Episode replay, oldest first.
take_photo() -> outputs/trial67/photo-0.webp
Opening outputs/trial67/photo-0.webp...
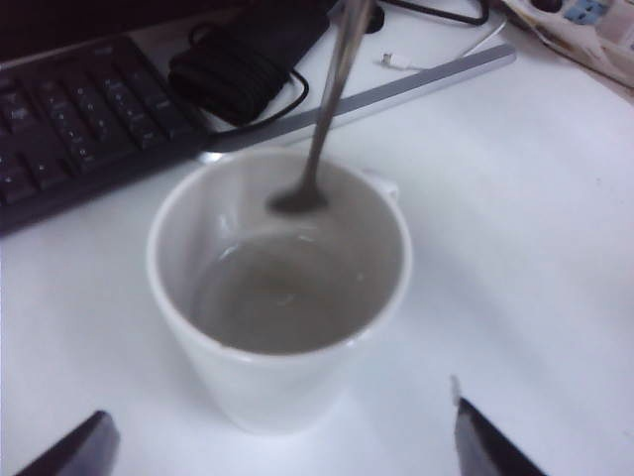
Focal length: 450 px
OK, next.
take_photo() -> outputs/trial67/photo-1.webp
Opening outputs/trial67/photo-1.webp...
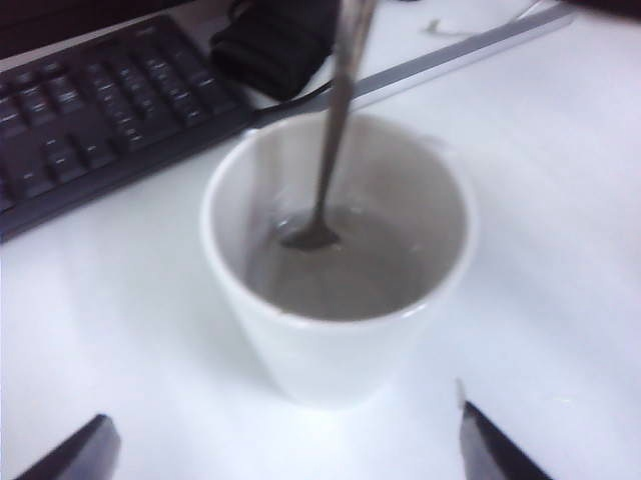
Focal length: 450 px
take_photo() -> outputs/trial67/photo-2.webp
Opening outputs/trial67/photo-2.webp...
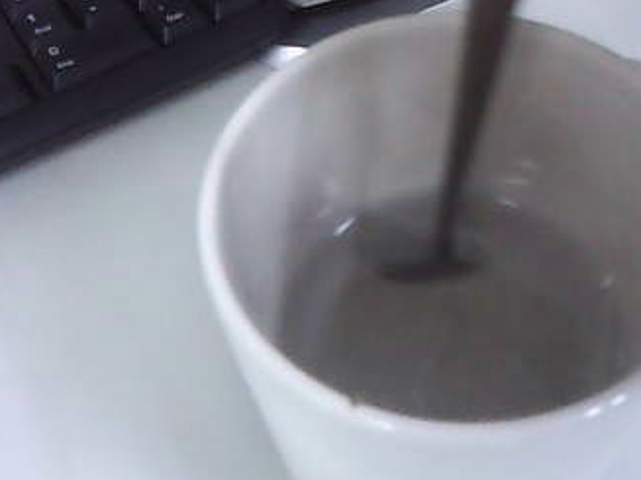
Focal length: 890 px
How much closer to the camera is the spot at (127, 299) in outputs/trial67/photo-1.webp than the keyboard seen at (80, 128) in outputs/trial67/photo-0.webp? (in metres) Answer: 0.04 meters
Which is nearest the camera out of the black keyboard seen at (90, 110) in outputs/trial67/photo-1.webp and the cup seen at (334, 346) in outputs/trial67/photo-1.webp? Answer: the cup
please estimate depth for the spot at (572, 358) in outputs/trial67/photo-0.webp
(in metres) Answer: 0.27 meters
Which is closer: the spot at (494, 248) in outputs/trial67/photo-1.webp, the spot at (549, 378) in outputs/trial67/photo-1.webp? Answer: the spot at (549, 378) in outputs/trial67/photo-1.webp
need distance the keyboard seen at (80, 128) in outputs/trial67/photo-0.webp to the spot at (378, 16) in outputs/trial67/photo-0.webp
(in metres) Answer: 0.30 meters
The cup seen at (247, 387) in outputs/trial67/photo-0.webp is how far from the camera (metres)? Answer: 0.15 meters
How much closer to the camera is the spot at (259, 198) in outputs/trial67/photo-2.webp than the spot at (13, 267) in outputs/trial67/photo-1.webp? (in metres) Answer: 0.11 meters
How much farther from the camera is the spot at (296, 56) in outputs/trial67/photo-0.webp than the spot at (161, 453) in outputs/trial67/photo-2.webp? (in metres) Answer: 0.12 meters
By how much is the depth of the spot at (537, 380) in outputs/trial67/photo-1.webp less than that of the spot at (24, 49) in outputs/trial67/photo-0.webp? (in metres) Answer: 0.10 meters
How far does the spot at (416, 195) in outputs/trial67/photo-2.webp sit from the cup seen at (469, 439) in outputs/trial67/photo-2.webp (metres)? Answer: 0.09 meters
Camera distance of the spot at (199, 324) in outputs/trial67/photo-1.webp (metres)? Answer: 0.25 meters
